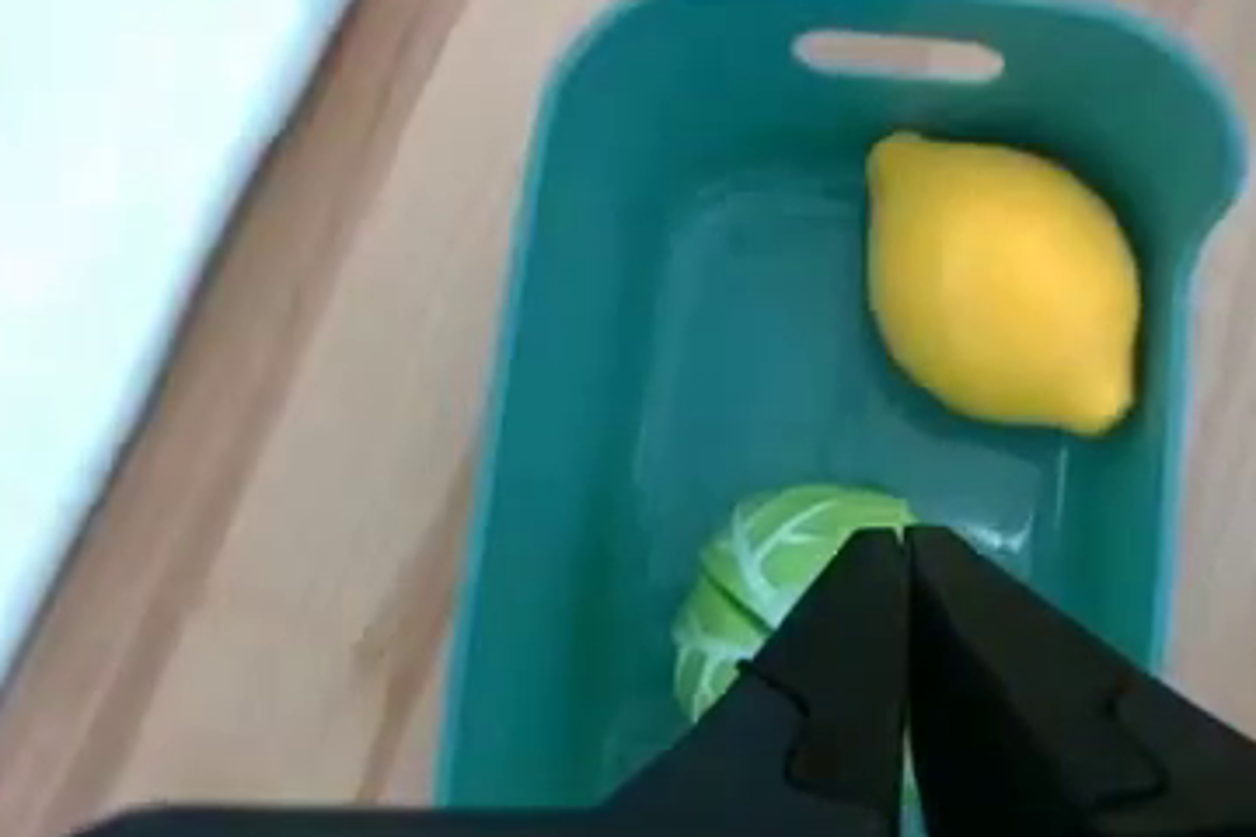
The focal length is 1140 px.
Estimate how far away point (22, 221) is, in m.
0.219
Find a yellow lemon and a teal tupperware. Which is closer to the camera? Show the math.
Yellow lemon: at (1003, 270), depth ≈ 17.9 cm
Teal tupperware: at (699, 388), depth ≈ 21.6 cm
Compare the depths: 17.9 < 21.6
Closer: yellow lemon
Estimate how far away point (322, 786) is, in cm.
21.0
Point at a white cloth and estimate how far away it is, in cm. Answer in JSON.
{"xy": [19, 8], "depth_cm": 22.4}
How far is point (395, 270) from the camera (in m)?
0.224
